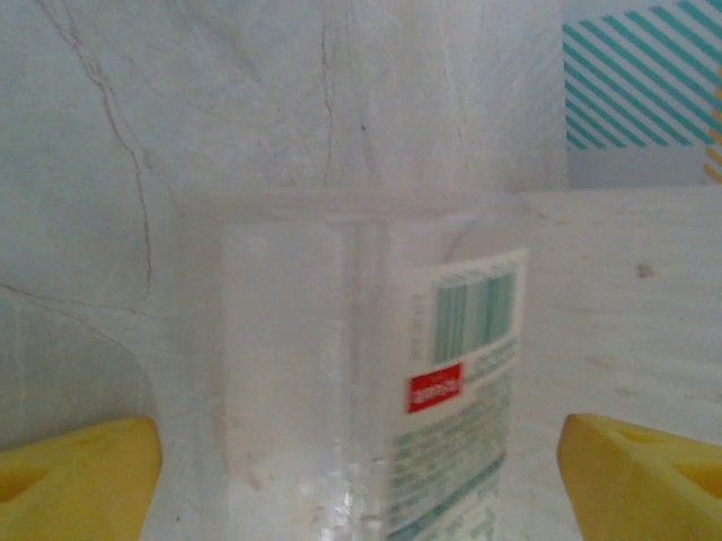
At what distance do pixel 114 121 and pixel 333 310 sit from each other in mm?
80

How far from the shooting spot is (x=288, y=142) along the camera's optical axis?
0.12 meters

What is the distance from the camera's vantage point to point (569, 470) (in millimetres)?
89

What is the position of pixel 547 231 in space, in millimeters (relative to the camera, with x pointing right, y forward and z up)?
(81, 185, 17)

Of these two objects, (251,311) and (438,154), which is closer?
(251,311)

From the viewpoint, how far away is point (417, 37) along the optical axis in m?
0.15

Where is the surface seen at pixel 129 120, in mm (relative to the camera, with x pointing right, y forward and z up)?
(-44, 85, 29)

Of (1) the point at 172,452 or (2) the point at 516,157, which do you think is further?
(2) the point at 516,157

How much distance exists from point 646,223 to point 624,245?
0.01 m

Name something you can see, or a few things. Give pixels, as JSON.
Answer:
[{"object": "clear bottle", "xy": [339, 372]}]

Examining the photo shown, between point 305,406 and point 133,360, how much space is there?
2.29 inches

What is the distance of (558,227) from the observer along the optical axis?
0.605 ft

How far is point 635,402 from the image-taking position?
13.0 centimetres

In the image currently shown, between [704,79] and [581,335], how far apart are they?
0.22m

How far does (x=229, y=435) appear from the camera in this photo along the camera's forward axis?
115 mm

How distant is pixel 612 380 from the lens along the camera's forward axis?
0.14 m

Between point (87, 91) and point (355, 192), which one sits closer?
point (87, 91)

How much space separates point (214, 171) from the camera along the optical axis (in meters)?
0.10
